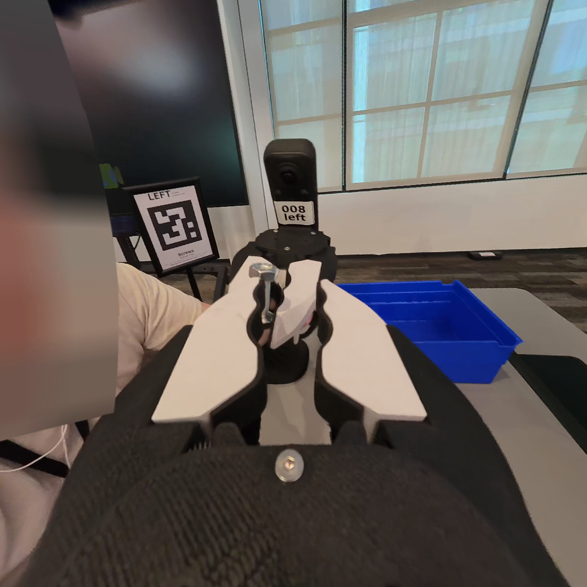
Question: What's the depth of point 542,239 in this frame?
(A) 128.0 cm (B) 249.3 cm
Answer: (B) 249.3 cm

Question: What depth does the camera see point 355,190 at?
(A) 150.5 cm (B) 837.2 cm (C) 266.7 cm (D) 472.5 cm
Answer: (C) 266.7 cm

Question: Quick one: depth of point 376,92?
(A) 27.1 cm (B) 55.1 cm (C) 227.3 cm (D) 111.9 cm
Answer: (C) 227.3 cm

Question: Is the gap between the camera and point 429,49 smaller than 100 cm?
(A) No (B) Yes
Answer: (A) No

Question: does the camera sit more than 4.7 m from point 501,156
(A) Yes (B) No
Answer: (B) No

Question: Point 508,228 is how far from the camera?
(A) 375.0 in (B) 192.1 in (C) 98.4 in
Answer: (C) 98.4 in

